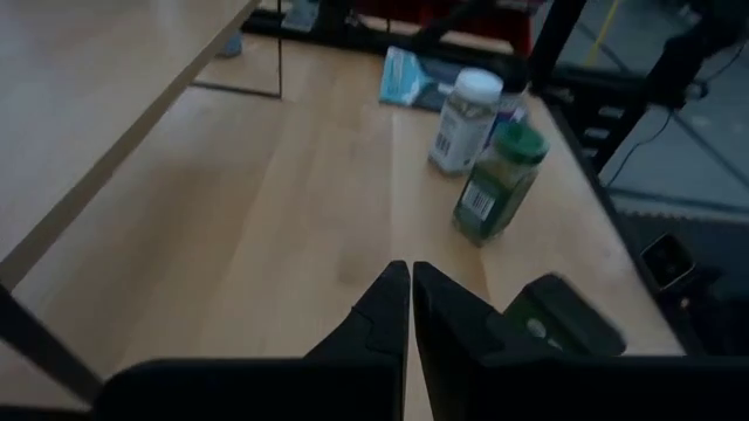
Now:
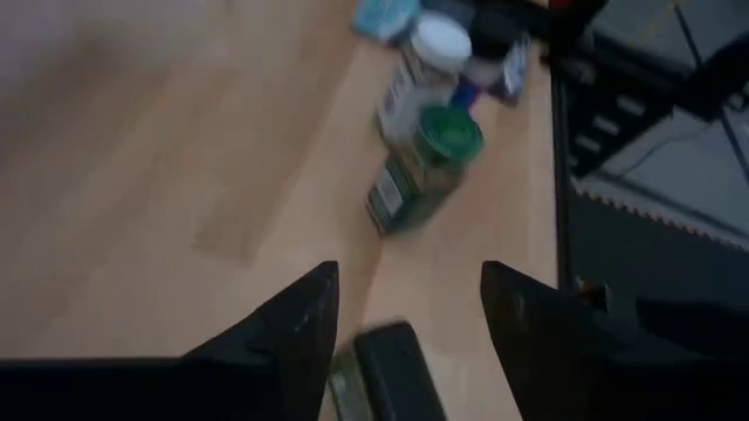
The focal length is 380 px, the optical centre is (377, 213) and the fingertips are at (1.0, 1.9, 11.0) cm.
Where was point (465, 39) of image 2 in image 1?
[497, 78]
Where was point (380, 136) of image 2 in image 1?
[440, 173]
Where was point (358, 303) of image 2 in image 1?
[485, 295]
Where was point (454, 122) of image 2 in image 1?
[525, 129]
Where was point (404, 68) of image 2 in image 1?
[452, 112]
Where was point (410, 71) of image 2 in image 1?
[459, 113]
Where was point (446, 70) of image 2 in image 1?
[488, 104]
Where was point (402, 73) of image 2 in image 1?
[450, 116]
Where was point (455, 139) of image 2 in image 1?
[529, 140]
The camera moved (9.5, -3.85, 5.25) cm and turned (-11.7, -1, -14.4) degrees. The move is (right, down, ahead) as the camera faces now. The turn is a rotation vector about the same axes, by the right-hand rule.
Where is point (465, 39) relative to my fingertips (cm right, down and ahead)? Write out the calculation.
Match in image 1: (497, 78)
Lens distortion: small
Corrected for the turn = (497, 78) rotated by (11.7, 1, 14.4) degrees = (559, 22)
Disparity in x = 559 - 465 = 94 px
Pixels from centre = 559 - 377 = 182 px
Depth = (focal length * move right - pixels from centre * move ahead) / disparity = (380 * 9.5 - 182 * 5.25) / 94 = (3610 - 955.5) / 94 = 2654.5 / 94 = 28.2 cm
Right of the camera ≈ 6.6 cm
Down from the camera ≈ -13.1 cm
Offset = (right, down, depth) - fingertips = (6.6, -13.1, 28.2) - (1.0, 1.9, 11.0) = (5.6, -15.0, 17.2) cm
Would the fingertips close on that exact spot? no
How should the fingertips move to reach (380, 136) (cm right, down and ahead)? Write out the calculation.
Match in image 1: (440, 173)
Lens distortion: small
Corrected for the turn = (440, 173) rotated by (11.7, 1, 14.4) degrees = (468, 111)
Disparity in x = 468 - 380 = 88 px
Pixels from centre = 468 - 377 = 91 px
Depth = (focal length * move right - pixels from centre * move ahead) / disparity = (380 * 9.5 - 91 * 5.25) / 88 = (3610 - 477.75) / 88 = 3132.25 / 88 = 35.6 cm
Right of the camera = (x - centre x) * depth / focal length = (380 - 377) * 35.6 / 380 = 0.3 cm
Down from the camera = (y - centre y) * depth / focal length = (136 - 213) * 35.6 / 380 = -7.2 cm
Offset = (right, down, depth) - fingertips = (0.3, -7.2, 35.6) - (1.0, 1.9, 11.0) = (-0.7, -9.1, 24.6) cm
Would the fingertips close on that exact spot? no
